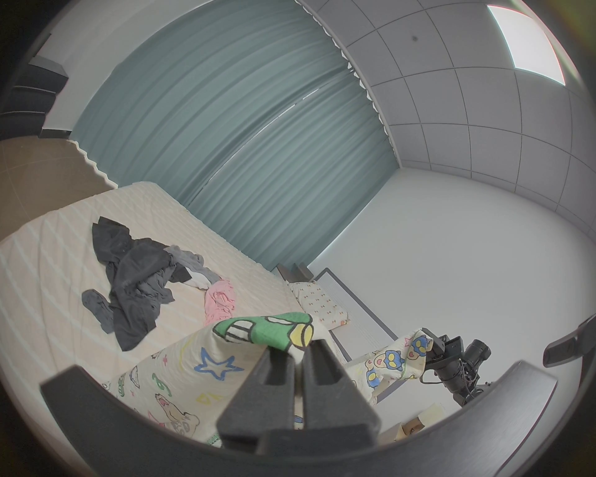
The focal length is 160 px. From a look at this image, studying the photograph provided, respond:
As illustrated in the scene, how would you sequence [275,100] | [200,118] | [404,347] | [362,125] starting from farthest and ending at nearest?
[362,125], [275,100], [200,118], [404,347]

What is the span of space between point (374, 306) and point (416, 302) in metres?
0.389

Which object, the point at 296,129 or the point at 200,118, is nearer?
the point at 200,118

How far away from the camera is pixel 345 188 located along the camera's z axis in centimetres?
201.7

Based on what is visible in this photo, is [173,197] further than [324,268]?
No

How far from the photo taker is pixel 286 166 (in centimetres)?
160.2

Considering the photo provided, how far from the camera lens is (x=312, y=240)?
2135 mm

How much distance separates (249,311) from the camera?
80.9 cm

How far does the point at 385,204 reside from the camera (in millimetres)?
2048

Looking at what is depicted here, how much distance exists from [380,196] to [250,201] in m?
1.843

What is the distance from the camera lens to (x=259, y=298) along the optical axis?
101.2 centimetres

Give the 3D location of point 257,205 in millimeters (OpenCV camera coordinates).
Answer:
(-410, -349, 1644)

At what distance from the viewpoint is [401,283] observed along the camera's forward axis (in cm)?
135.2

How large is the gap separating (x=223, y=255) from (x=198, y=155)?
0.955 metres

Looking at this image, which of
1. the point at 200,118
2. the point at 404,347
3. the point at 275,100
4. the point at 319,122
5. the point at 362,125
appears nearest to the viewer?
the point at 404,347

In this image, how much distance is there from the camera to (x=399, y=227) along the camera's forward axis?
1.715 metres

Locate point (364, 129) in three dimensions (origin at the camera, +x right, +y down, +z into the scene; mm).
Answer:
(888, -1437, 1772)

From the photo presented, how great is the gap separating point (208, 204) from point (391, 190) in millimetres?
2398

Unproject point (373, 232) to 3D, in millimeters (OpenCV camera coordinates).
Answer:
(970, -76, 1925)

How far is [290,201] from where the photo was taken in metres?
1.780

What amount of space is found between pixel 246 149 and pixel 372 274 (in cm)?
180.5

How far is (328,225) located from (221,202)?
4.459 ft

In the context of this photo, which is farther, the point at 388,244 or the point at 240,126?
the point at 388,244
